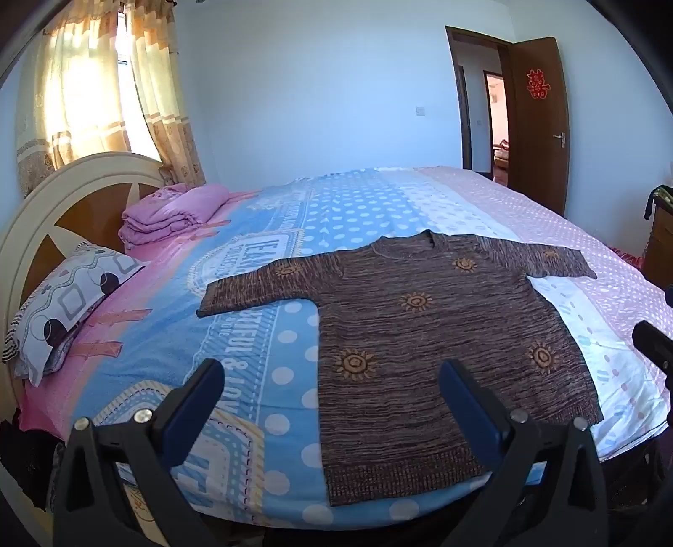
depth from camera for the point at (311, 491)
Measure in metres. About 0.202 meters
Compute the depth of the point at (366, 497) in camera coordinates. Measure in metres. About 0.191 meters
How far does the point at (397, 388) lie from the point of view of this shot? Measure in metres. About 0.286 meters
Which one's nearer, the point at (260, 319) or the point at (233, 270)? The point at (260, 319)
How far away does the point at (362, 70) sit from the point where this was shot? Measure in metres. About 1.661 meters
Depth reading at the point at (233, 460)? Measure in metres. About 0.227 meters
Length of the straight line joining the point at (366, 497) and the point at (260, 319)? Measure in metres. About 0.316 meters
